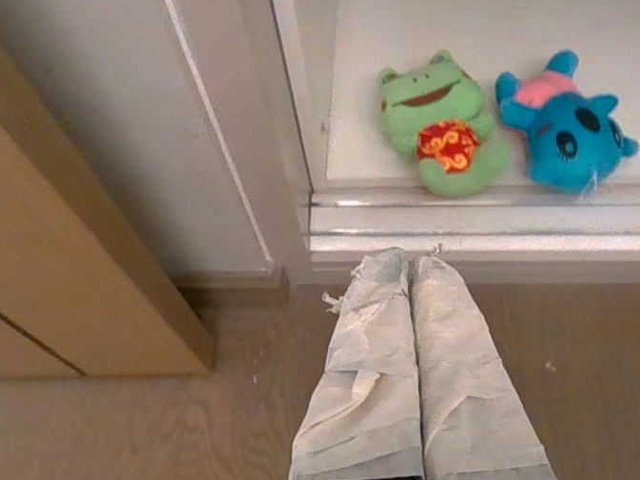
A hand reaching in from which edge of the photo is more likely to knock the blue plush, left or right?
right
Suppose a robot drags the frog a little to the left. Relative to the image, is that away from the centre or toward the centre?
toward the centre
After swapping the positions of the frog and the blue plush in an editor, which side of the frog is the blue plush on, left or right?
left
